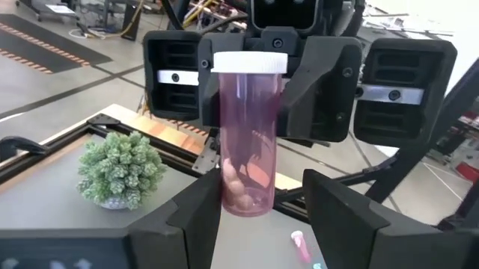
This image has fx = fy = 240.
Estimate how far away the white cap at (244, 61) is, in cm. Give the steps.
Physical span ≈ 2.6 cm
Edges: (213, 61), (287, 63)
Span in the image = √((287 - 213)² + (63 - 61)²) = 74 px
Depth = focal length × physical span / span in the image = 240 × 2.6 / 74 = 8.4 cm
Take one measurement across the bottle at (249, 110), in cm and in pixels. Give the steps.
Physical span ≈ 6.1 cm
Edges: (249, 51), (249, 216)
Span in the image = 216 - 51 = 165 px
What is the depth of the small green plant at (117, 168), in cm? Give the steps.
Physical span ≈ 13.5 cm
Edges: (81, 163), (162, 174)
Span in the image = √((162 - 81)² + (174 - 163)²) = 82 px
Depth = focal length × physical span / span in the image = 240 × 13.5 / 82 = 39.5 cm
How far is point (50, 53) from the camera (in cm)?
264.5
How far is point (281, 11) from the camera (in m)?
0.164
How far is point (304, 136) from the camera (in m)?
0.105
